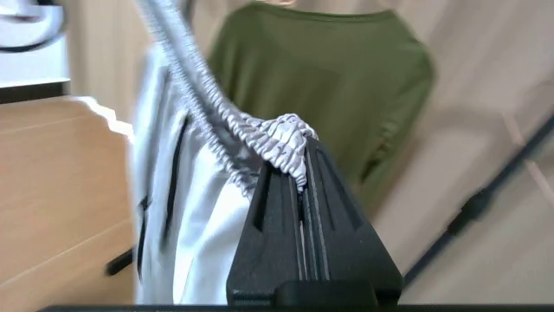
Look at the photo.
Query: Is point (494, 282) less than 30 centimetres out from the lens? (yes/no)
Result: no
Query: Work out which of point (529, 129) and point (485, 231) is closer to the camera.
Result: point (529, 129)
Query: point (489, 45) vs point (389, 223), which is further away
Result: point (389, 223)
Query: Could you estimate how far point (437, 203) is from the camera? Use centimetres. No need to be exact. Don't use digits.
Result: seventy-two centimetres
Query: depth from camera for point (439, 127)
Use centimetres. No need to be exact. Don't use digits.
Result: sixty-four centimetres
